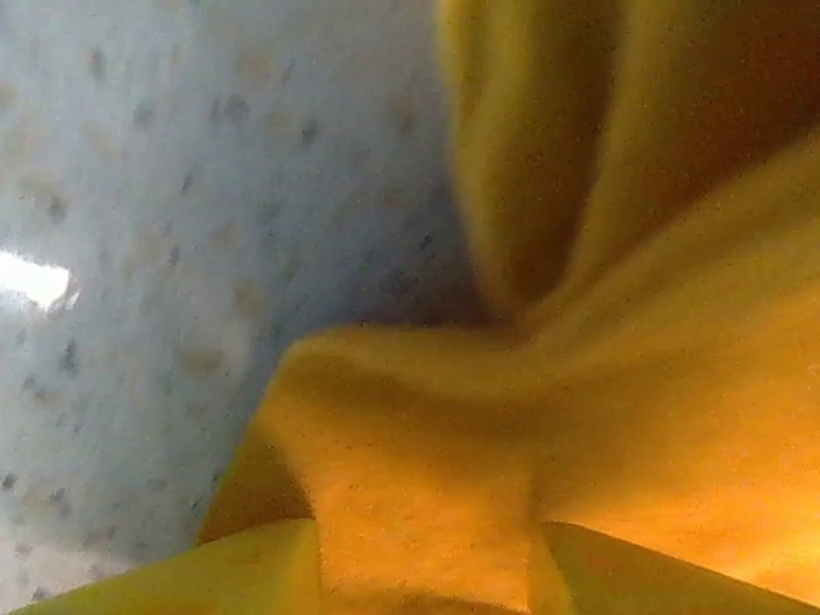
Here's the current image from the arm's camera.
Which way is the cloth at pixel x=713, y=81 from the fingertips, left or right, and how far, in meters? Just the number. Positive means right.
0.030
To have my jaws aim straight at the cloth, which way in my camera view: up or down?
up
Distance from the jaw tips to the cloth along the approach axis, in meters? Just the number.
0.008
